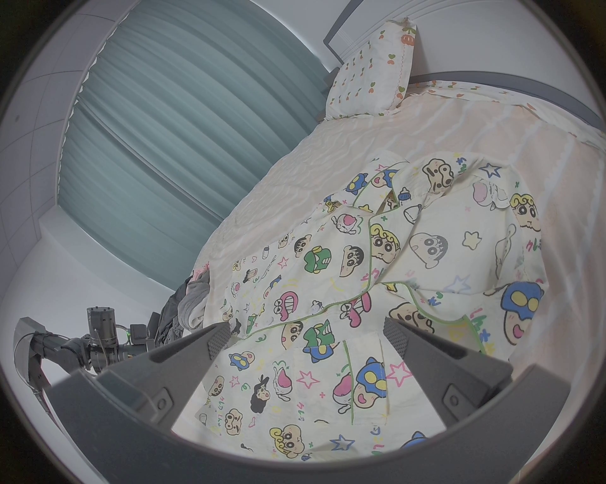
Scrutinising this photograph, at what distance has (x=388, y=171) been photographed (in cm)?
21.6

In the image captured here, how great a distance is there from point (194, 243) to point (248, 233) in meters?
1.529

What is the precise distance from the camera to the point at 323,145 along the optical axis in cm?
62.7

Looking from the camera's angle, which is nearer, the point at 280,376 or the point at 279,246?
the point at 280,376

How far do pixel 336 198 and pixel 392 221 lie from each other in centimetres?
11.5

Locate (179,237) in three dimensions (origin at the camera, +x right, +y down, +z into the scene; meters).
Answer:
(-1.422, -0.067, 1.624)

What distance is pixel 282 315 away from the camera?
0.797ft

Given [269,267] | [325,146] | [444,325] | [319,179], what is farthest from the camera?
[325,146]

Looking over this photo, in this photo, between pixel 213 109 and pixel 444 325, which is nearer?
pixel 444 325

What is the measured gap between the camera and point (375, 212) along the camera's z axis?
22.8 centimetres

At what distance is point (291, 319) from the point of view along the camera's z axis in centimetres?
22.9

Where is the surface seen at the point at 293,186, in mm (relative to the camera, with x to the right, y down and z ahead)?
(-31, -205, 573)

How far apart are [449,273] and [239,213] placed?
43.87 inches

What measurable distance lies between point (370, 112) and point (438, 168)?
1.628ft

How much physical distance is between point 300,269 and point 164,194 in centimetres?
181.7

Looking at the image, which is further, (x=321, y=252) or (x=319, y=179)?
(x=319, y=179)

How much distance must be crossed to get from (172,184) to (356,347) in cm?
186.6

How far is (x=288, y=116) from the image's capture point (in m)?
1.149

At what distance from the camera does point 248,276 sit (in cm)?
41.6

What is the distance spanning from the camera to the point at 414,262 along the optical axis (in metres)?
0.161

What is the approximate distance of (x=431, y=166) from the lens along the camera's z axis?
0.163 metres

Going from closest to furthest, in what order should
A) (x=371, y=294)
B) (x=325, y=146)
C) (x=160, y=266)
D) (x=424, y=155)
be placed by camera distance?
(x=371, y=294)
(x=424, y=155)
(x=325, y=146)
(x=160, y=266)

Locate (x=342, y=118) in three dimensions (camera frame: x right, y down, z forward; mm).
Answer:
(208, -650, 711)
